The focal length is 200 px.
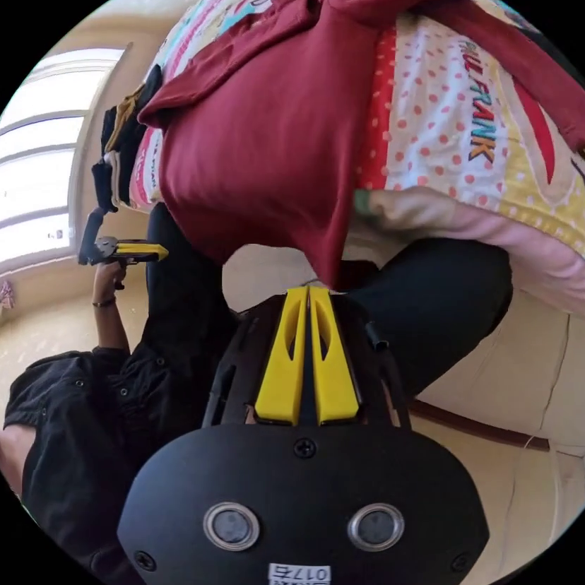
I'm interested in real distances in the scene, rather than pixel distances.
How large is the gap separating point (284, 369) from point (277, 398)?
1.2cm

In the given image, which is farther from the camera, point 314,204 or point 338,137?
point 314,204

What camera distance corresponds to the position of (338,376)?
0.07m

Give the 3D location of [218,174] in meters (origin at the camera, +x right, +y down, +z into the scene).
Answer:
(-0.120, -0.186, 0.272)

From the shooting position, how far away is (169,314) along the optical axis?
1.489 ft

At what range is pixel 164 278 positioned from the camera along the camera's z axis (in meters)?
0.47

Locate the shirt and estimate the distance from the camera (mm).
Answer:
[268,133], 202 mm

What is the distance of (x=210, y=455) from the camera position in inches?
1.63

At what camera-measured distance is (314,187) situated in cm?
21.1

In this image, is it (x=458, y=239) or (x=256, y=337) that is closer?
(x=256, y=337)

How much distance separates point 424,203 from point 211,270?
50.6 centimetres

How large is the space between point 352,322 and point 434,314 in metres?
0.14

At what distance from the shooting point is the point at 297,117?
17.4 cm

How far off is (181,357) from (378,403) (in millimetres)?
439

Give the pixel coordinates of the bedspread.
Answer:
[446, 133]

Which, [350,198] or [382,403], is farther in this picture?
[350,198]

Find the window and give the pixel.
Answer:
(22,183)

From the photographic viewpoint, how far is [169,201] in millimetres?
408

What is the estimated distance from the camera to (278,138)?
198 millimetres

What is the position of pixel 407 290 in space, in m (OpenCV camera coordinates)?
(0.123, -0.003, 0.190)
